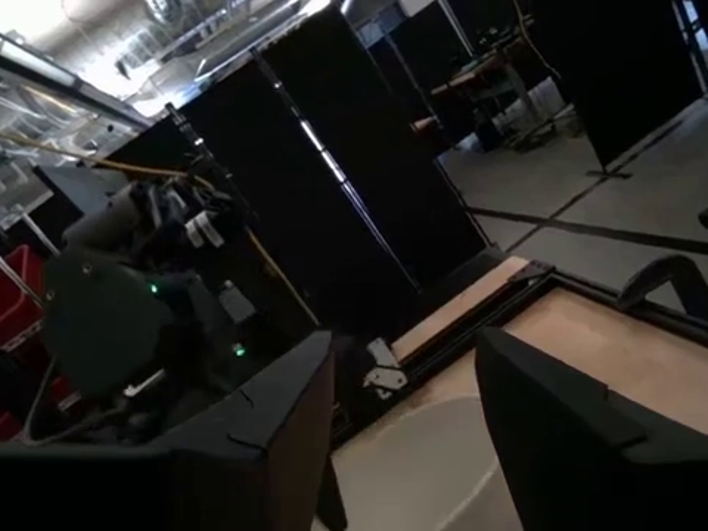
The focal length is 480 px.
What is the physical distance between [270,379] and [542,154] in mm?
4553

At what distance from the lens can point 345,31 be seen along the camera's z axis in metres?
2.57

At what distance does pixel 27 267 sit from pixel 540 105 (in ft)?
14.12

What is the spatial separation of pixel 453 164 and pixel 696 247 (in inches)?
136.68

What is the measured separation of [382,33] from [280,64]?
7.781ft

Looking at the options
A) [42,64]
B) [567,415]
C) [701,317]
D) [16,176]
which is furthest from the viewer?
[16,176]

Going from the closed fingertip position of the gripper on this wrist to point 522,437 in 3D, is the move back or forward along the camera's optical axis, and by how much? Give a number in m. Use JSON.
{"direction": "back", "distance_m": 0.029}

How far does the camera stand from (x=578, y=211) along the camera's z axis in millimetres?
2879

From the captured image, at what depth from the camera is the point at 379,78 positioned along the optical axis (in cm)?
262.3

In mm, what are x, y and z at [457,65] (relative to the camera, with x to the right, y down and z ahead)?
(1020, -1960, 4709)

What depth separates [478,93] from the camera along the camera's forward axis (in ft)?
15.68

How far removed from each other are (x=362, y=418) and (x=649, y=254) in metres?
1.92

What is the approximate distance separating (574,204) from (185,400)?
3.13 m

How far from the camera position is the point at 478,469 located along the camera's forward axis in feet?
1.78

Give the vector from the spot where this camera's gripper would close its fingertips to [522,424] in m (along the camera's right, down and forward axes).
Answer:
(0.018, 0.007, -0.029)

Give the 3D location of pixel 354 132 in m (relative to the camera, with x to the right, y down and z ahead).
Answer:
(0.005, -0.731, 2.641)

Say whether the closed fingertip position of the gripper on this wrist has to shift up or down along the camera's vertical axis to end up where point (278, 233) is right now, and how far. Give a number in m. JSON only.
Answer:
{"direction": "up", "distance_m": 0.193}

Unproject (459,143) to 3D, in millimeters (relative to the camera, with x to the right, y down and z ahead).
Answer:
(1080, -1245, 4922)

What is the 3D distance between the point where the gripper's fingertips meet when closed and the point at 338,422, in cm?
68.6

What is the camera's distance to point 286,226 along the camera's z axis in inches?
104.14

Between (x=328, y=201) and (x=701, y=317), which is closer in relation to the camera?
(x=701, y=317)

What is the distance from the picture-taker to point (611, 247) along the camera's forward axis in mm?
2353

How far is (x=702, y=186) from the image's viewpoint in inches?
91.94

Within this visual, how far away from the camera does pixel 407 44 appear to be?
4.61 m

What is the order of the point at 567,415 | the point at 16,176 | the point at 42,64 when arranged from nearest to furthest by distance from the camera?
1. the point at 567,415
2. the point at 42,64
3. the point at 16,176

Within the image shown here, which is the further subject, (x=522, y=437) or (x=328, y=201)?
(x=328, y=201)
